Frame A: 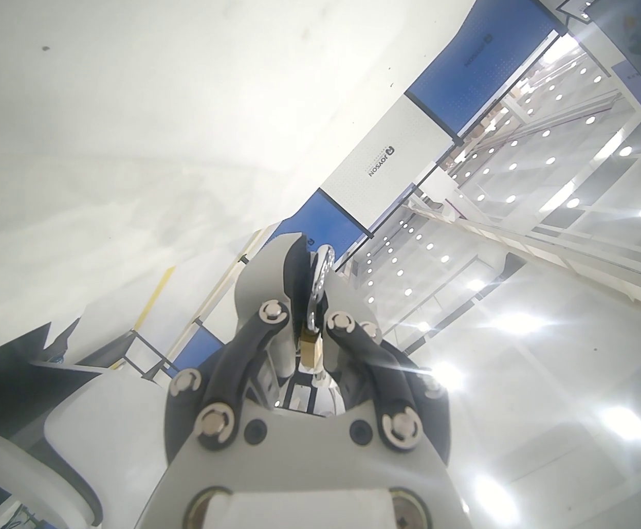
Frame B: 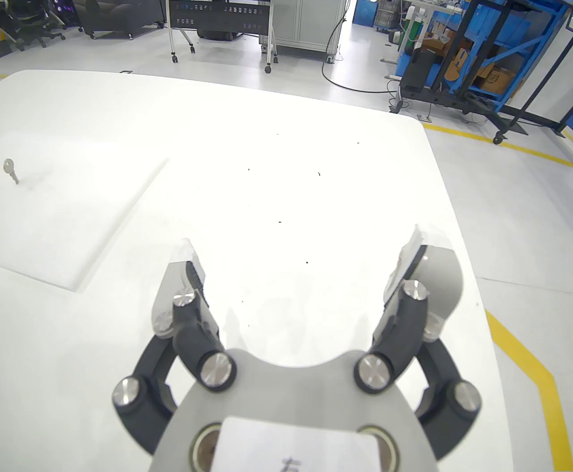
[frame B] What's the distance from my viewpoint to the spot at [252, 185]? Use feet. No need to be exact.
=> 1 foot
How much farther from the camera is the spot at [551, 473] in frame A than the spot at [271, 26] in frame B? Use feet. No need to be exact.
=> 4 feet
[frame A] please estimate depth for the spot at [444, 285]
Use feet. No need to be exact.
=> 19 feet
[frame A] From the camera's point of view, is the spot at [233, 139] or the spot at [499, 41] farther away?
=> the spot at [499, 41]
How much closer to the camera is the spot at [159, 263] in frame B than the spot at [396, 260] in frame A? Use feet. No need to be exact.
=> 24 feet
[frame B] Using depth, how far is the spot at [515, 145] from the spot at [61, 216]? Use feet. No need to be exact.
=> 10 feet
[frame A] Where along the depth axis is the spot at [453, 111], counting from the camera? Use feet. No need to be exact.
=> 9 feet
